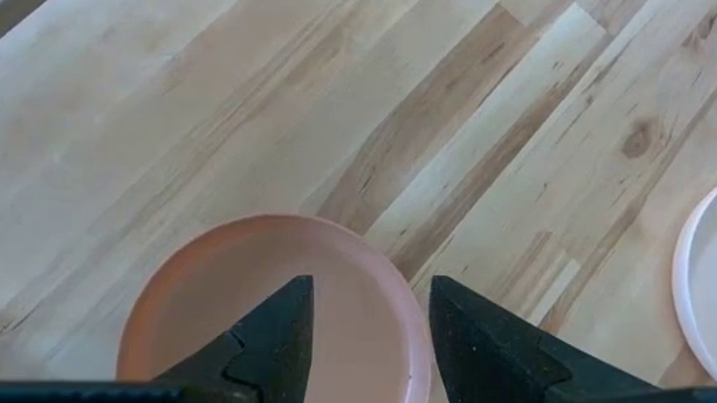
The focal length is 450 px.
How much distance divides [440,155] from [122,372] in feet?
0.816

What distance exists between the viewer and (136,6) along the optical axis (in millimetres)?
304

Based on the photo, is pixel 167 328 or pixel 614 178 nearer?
pixel 167 328

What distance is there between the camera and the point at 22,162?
27.1cm

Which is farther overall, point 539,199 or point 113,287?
point 539,199

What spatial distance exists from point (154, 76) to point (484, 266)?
262mm

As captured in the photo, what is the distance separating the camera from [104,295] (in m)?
0.265

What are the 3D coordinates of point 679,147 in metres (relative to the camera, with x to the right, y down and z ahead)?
(0.252, -0.042, 0.361)

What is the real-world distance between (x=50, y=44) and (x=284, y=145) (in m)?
0.169

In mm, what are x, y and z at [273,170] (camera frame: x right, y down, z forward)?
(-58, -21, 299)

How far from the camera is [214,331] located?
272 mm

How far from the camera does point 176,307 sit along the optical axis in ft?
0.880

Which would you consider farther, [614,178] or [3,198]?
[614,178]

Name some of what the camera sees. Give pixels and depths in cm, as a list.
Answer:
- salmon plate (357, 335): 28.8 cm

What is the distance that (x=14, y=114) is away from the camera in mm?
275

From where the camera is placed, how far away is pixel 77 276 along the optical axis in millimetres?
264

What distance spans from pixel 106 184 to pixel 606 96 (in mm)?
372

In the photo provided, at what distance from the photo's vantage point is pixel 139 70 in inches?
11.65
